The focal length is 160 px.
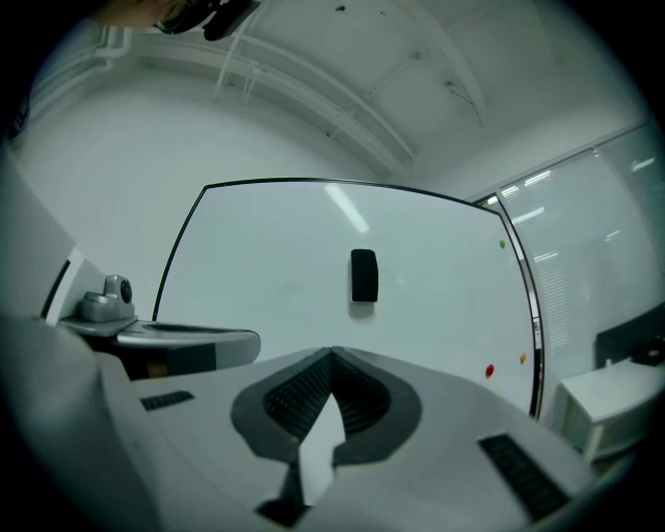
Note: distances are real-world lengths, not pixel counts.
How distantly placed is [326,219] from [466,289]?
412 mm

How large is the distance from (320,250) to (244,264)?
0.586ft

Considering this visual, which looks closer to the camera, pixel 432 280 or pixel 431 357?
pixel 431 357

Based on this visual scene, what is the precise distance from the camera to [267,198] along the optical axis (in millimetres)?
409

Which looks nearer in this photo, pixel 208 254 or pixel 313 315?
pixel 313 315

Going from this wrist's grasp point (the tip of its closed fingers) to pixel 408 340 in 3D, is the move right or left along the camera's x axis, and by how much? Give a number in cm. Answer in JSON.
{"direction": "right", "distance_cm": 16.3}

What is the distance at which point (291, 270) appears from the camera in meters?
0.333

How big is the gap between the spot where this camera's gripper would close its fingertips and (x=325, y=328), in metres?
0.197

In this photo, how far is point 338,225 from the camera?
0.386 meters

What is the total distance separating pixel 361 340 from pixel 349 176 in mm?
1880

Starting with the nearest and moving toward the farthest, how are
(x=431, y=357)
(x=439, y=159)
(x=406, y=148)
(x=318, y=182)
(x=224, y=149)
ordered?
(x=431, y=357) < (x=318, y=182) < (x=224, y=149) < (x=439, y=159) < (x=406, y=148)

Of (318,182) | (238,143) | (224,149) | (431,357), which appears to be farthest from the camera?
(238,143)

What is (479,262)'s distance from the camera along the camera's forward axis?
37.5 cm

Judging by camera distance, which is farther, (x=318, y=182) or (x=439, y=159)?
(x=439, y=159)

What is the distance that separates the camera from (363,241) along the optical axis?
1.222 feet

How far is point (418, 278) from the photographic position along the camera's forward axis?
0.344m

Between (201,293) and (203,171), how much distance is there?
2.971 ft

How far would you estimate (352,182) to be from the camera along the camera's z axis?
0.454m

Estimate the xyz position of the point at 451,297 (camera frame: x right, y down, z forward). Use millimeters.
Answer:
(290, 76, 329)

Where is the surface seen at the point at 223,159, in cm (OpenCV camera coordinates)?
(-74.1, -72.7, 80.7)

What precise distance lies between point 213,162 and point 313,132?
1309mm

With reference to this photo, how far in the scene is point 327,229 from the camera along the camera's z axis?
1.247ft

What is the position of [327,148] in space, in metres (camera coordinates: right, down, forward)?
(-0.069, -1.411, 1.598)

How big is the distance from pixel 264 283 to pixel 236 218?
0.696 feet

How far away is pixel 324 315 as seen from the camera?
301 millimetres

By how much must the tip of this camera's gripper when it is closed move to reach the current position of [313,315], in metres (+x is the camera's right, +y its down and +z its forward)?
(-0.033, 0.043, 0.194)

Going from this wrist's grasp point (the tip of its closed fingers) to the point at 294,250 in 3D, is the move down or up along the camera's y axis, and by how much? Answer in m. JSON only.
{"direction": "up", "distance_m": 0.089}
